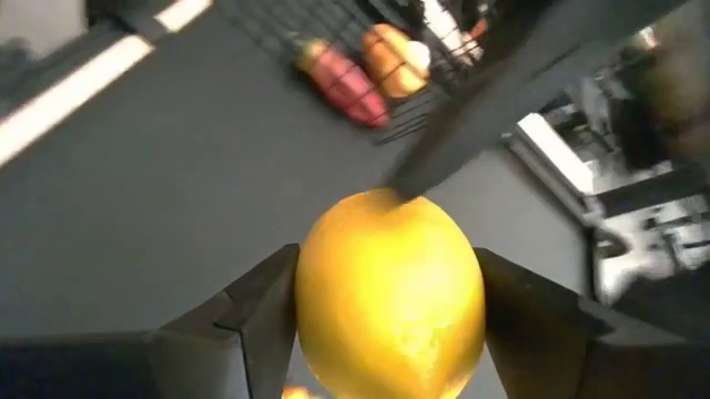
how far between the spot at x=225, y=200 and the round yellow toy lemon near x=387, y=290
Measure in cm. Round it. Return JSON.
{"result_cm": 25}
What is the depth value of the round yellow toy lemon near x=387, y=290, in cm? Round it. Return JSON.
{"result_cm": 8}
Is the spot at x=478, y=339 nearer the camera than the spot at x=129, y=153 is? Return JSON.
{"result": true}
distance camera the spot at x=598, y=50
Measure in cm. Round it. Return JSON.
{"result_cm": 8}
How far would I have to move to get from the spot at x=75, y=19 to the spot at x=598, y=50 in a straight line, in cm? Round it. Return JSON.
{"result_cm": 36}
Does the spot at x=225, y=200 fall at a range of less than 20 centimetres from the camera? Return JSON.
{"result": false}
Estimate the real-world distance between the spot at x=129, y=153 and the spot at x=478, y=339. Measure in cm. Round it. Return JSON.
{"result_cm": 28}
